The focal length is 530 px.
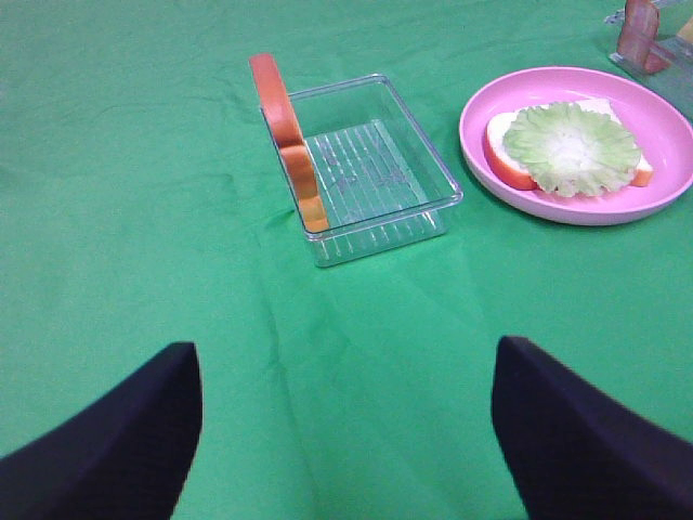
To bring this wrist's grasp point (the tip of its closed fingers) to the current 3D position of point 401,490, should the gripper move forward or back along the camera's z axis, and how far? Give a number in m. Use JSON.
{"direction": "forward", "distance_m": 0.212}

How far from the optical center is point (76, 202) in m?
0.513

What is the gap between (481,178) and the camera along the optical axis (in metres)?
0.482

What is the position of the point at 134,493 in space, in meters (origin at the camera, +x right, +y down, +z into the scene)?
(-0.033, 0.041, 0.086)

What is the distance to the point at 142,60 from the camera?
67.4 cm

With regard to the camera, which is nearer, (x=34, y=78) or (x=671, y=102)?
(x=671, y=102)

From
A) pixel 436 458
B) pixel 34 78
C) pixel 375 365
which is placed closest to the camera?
pixel 436 458

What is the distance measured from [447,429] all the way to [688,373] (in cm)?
17.4

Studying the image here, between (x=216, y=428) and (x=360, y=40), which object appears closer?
(x=216, y=428)

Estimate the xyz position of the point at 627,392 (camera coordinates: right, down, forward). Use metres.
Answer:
(0.192, 0.106, 0.367)

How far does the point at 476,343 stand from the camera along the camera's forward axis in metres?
0.395

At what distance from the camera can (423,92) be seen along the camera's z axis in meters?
0.603

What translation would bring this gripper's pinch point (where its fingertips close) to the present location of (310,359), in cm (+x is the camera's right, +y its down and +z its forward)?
(-2.5, 5.9, 27.3)

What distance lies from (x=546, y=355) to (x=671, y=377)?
1.089ft

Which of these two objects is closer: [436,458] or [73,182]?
[436,458]

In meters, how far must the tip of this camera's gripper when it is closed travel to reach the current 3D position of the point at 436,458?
0.256

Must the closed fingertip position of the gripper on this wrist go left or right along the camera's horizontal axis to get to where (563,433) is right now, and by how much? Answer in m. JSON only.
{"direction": "right", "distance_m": 0.036}

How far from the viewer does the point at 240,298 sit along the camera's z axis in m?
0.432

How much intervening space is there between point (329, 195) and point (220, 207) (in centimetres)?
10.3

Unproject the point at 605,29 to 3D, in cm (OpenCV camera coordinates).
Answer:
(32.5, -25.6, 67.0)

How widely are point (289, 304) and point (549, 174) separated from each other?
0.830 feet

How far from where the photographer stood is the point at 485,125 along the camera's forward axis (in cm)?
54.1

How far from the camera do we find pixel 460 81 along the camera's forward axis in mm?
613

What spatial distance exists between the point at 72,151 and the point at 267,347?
0.328 meters

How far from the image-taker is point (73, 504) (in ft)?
0.217

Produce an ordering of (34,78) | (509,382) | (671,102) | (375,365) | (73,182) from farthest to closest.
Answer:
(34,78), (671,102), (73,182), (375,365), (509,382)

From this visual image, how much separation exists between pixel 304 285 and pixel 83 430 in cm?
35.5
